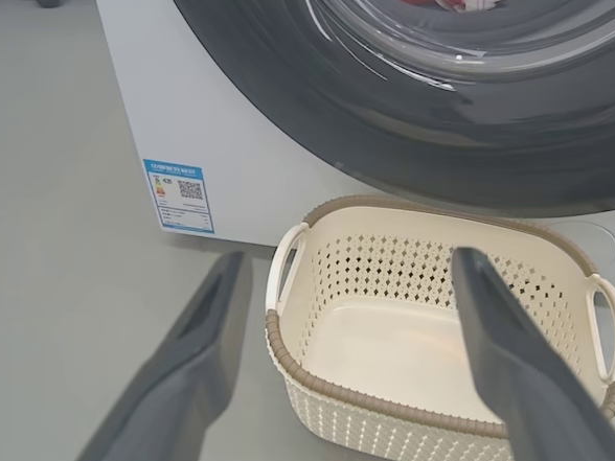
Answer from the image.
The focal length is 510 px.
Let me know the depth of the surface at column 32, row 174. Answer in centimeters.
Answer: 68.7 cm
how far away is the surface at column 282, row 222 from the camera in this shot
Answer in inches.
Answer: 21.4 in
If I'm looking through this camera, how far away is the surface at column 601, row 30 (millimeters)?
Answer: 333 mm
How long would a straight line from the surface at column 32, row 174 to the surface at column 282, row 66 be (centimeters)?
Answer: 46.6 cm
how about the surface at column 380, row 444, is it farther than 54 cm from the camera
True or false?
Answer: false
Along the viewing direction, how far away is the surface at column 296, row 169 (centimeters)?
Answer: 48.4 cm
